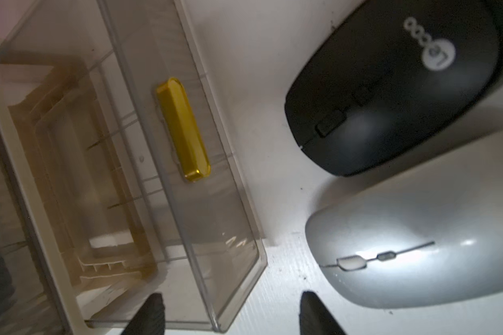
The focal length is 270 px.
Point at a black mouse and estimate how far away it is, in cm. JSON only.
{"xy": [438, 38], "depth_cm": 9.4}
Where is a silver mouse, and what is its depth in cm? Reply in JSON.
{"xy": [491, 217], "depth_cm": 10.4}
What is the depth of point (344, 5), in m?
0.130
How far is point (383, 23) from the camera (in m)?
0.102
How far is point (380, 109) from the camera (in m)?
0.110
